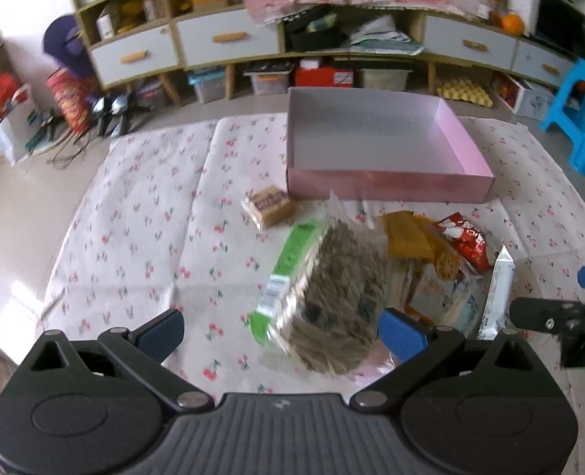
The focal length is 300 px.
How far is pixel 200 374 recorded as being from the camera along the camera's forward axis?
22.4 centimetres

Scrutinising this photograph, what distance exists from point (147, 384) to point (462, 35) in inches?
52.20

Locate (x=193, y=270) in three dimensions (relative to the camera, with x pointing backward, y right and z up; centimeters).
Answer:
(-28.7, -9.8, -3.2)

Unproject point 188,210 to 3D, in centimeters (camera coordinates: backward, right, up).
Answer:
(-33.9, -12.1, 3.2)

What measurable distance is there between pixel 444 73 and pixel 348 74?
540 millimetres

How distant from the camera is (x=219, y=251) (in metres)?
0.300

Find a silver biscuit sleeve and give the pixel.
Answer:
(497, 298)

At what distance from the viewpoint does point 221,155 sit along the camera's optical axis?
1.313ft

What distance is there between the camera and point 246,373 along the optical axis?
225mm

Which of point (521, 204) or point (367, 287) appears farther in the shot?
point (521, 204)

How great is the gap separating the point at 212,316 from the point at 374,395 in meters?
0.218

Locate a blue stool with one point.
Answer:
(584, 123)

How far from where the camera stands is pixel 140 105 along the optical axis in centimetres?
110.6

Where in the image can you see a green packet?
[288, 265]

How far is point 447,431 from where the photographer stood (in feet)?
0.146

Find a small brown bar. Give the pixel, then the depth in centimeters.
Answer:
[269,204], 31.0 centimeters

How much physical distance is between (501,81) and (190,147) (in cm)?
155.1

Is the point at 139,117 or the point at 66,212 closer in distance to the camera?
the point at 66,212

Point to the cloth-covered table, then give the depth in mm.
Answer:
[141,225], 330 mm

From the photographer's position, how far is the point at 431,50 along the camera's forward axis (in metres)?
0.914

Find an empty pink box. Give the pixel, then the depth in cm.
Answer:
[389,184], 31.1 cm

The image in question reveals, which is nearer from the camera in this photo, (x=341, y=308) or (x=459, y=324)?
(x=341, y=308)

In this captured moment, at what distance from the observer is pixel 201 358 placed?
0.764 ft
